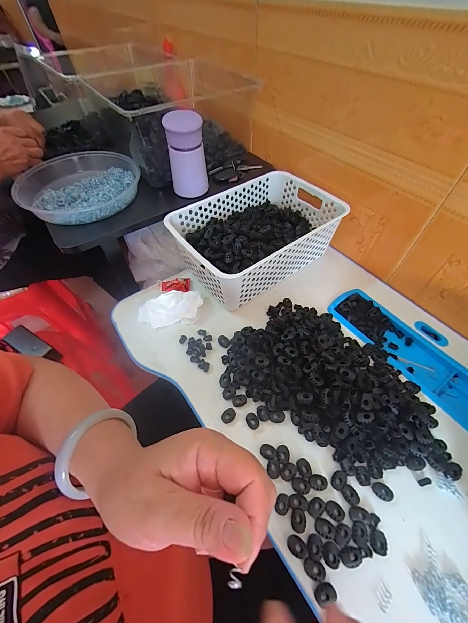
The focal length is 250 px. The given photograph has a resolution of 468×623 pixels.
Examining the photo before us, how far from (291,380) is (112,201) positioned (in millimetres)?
453

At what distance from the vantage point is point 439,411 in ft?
1.21

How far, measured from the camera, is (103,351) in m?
1.10

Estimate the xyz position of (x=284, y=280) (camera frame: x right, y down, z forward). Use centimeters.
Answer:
(10.5, -6.4, 52.7)

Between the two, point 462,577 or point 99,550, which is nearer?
point 99,550

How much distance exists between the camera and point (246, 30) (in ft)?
1.78

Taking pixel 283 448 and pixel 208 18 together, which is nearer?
pixel 283 448

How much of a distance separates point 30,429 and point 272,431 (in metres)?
0.28

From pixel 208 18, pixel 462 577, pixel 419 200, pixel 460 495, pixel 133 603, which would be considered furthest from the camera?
pixel 208 18

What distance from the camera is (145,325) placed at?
47.2 cm

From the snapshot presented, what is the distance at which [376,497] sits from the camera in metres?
0.31

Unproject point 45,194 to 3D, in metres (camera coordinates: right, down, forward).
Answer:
(-0.397, -0.247, 0.536)

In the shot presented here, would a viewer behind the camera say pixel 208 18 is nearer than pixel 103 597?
No

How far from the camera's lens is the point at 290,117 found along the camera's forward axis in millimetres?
536

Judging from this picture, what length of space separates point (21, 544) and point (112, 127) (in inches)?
33.54

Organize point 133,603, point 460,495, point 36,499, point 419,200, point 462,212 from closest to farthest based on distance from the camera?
point 36,499 < point 133,603 < point 460,495 < point 462,212 < point 419,200

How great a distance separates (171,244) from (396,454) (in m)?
0.52

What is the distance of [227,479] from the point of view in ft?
0.47

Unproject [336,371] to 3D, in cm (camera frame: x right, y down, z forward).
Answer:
(14.4, 8.5, 36.0)

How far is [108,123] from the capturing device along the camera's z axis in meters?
0.70

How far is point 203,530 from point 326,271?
512 mm

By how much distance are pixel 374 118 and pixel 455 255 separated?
0.26 meters

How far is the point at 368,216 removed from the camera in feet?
1.63
